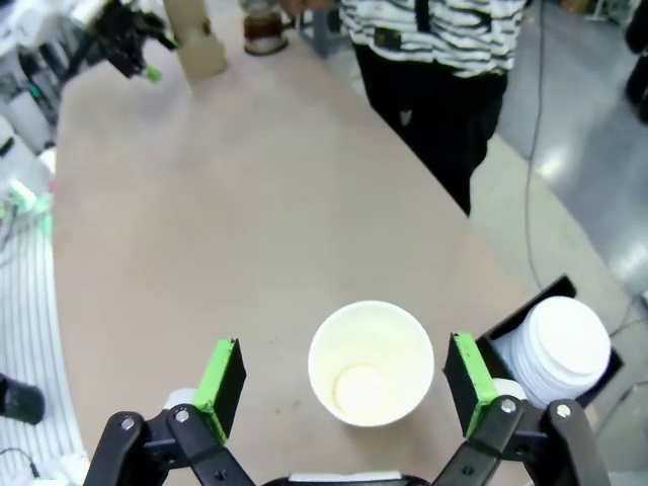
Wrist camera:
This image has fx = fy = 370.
Prompt: What distance is the cup at 370,345 from the camera at? Reply in plain English.
Response: In camera coordinates, the cup at 370,345 has a depth of 28.2 centimeters.

Prompt: What's the distance between the spot at 153,156 and the cup at 370,345? Reply in plain English.
Response: The distance from the spot at 153,156 to the cup at 370,345 is 51.0 centimeters.

Prompt: Let me know the depth of the lids at 558,345. Reply in plain English.
Response: The camera is separated from the lids at 558,345 by 25.2 centimeters.

Prompt: Give the depth of the spot at 338,139 relative to the camera. Reply in plain English.
Response: The spot at 338,139 has a depth from the camera of 57.2 centimeters.

Prompt: How far does the camera sit from the spot at 205,199? Reply in plain English.
Response: From the viewpoint of this photo, the spot at 205,199 is 52.7 centimeters away.

Prompt: what is distance between the spot at 338,139 and the lids at 558,345
Reply in plain English.
Response: Straight-line distance, the spot at 338,139 to the lids at 558,345: 44.3 centimeters.

Prompt: Hey, which is nearer the camera, the spot at 30,208 or the spot at 587,201? Reply in plain English.
Response: In this photo, of the spot at 30,208 and the spot at 587,201, the one closer to the camera is the spot at 30,208.

Prompt: What is the distance between the camera and the spot at 166,342? Reply in plain English.
Response: From the look of it, the spot at 166,342 is 42.2 centimeters from the camera.

